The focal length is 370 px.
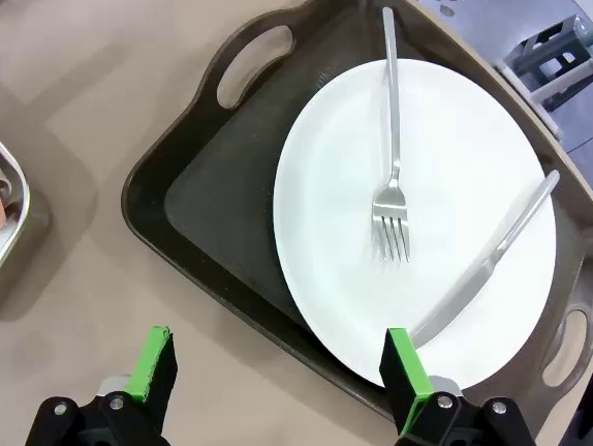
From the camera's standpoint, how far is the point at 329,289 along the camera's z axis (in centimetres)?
24.5

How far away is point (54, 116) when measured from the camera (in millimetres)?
227

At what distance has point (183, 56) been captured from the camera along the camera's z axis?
10.02 inches

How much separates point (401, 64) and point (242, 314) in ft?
0.73

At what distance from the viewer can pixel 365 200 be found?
0.871 feet

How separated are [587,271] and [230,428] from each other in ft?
1.24

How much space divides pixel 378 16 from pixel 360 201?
175mm

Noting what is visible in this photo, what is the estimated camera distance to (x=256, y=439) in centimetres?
22.8

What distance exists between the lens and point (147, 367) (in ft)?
0.33

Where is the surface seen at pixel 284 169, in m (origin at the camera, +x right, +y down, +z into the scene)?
(-0.008, -0.034, 0.239)

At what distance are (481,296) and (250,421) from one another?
0.20 metres

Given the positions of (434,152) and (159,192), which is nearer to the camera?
(159,192)

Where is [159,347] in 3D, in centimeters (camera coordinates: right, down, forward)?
(-4.4, 4.0, 11.2)

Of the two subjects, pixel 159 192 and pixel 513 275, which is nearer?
pixel 159 192

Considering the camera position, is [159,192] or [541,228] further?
[541,228]

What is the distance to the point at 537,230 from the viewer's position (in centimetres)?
28.9

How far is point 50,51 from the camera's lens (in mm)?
232

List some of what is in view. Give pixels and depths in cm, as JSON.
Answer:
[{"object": "knife", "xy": [487, 261], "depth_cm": 27.4}, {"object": "fork", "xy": [395, 131], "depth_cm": 26.8}, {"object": "plate", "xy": [444, 183], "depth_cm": 28.2}]
